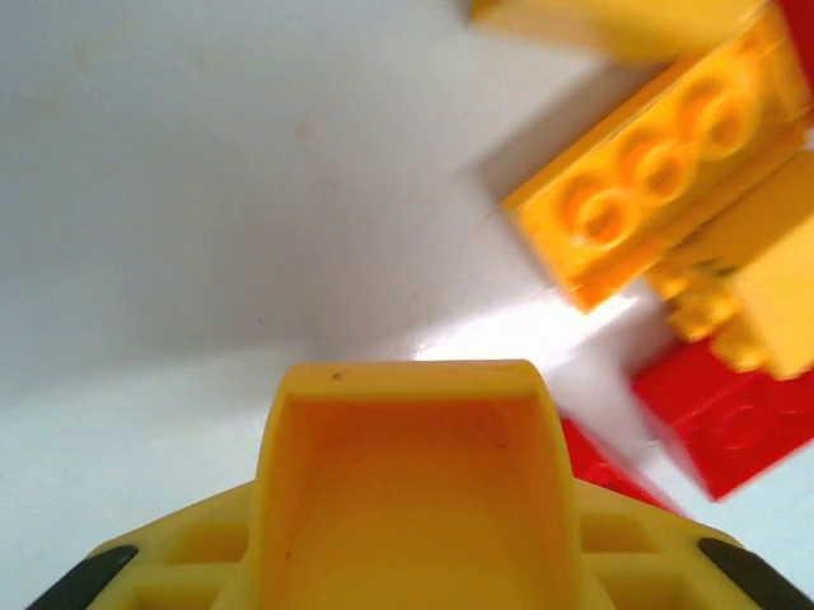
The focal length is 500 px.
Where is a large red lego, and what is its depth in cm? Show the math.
Location: (728, 425)
Endpoints: (697, 343), (774, 462)
Apparent span = sqrt((774 - 697)^2 + (462 - 343)^2) = 142 px
Real span: about 3.6 cm
Distance = focal length * real span / apparent span = 500 * 3.6 / 142 = 12.7 cm
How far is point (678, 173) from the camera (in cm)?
10.8
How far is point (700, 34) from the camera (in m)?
0.08
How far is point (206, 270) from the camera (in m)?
0.11
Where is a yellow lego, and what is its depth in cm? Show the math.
Location: (707, 130)
Endpoints: (630, 99), (717, 211)
Apparent span = sqrt((717 - 630)^2 + (211 - 99)^2) = 142 px
Real span: about 3.2 cm
Distance = focal length * real span / apparent span = 500 * 3.2 / 142 = 11.3 cm
